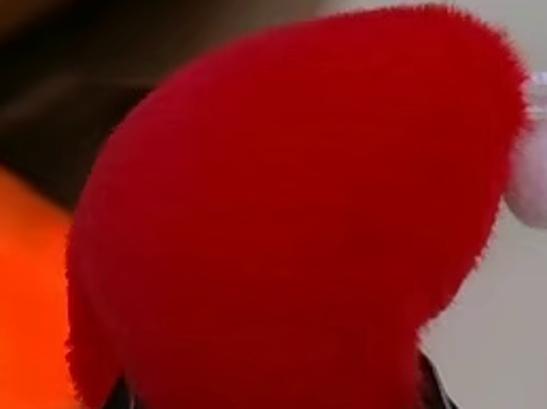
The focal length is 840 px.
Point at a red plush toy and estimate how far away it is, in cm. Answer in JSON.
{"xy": [283, 215], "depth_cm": 7.0}
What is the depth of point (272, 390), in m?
0.065
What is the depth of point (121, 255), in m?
0.074
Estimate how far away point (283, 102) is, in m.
0.075
